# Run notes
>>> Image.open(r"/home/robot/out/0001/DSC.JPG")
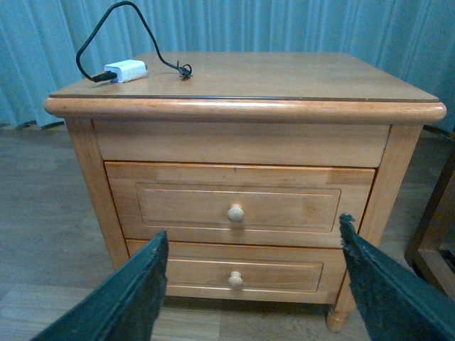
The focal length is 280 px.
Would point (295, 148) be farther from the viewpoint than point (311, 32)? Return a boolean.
False
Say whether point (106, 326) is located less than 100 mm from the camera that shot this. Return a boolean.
True
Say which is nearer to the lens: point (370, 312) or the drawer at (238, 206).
Point (370, 312).
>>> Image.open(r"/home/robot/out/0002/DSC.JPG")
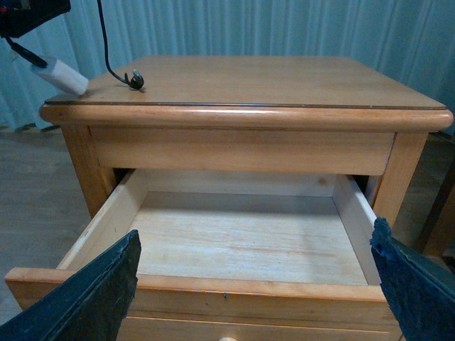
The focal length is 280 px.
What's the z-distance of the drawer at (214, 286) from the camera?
Roughly 229 mm.
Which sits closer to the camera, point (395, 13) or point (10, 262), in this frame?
Point (10, 262).
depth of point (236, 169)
Roughly 372 mm.
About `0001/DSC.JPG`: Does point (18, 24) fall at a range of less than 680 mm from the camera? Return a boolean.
False
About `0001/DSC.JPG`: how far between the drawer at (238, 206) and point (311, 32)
Roughly 1097 mm.
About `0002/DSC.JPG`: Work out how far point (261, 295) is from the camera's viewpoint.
Roughly 223 mm.
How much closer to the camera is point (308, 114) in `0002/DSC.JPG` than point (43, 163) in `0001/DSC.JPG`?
976 mm.
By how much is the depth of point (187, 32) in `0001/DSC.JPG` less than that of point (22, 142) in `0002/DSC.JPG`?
291 mm.
